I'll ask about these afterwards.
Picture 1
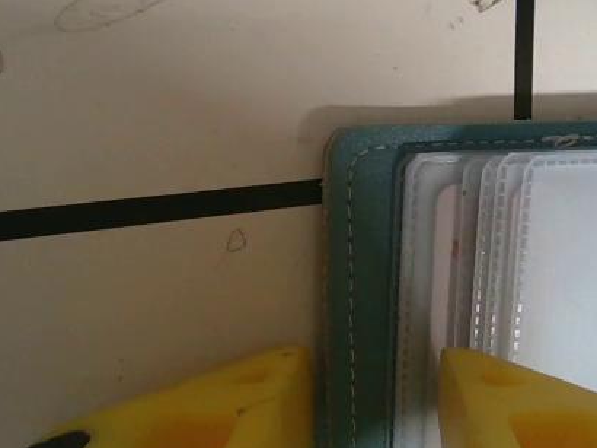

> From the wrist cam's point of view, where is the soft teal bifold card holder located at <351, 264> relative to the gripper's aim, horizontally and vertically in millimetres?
4 to the left / 17 up
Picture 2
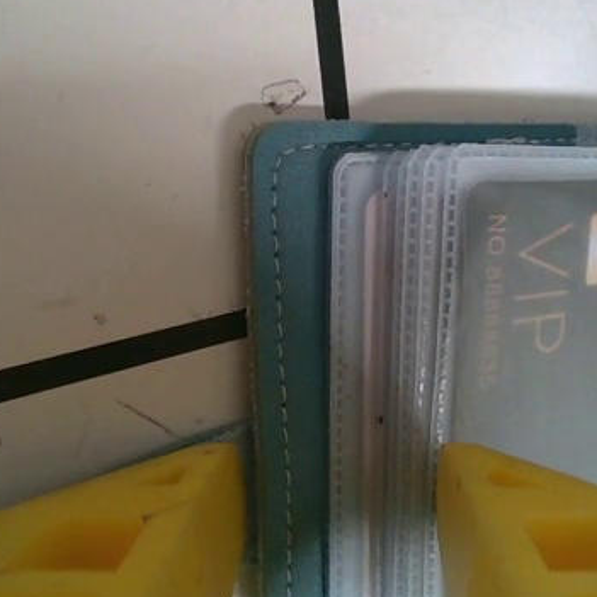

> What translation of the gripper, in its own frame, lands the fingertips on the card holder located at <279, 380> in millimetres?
8 to the left / 13 up / 4 forward
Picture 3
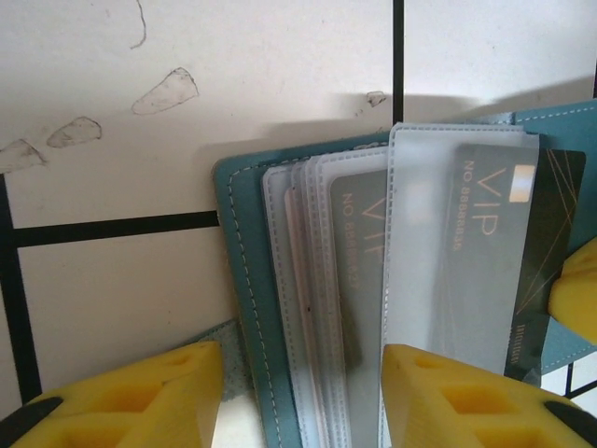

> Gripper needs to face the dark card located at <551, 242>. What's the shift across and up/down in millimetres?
82 to the right / 14 up
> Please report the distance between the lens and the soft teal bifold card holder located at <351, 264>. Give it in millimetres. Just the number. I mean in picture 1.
91
